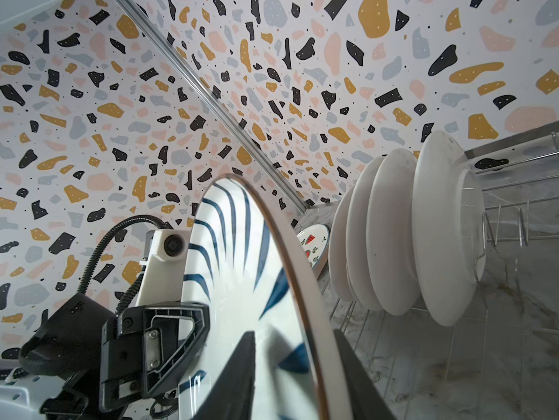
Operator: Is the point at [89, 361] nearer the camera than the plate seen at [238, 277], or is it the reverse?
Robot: plate seen at [238, 277]
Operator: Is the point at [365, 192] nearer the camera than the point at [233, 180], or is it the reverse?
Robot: point at [233, 180]
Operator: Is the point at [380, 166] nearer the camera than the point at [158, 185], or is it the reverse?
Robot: point at [380, 166]
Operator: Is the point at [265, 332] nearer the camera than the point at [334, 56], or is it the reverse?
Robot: point at [265, 332]
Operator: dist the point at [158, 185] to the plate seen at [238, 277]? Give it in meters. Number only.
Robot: 0.745
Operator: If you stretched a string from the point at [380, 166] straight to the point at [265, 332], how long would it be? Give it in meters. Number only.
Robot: 0.213
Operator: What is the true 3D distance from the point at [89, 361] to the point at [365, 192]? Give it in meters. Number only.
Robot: 0.331
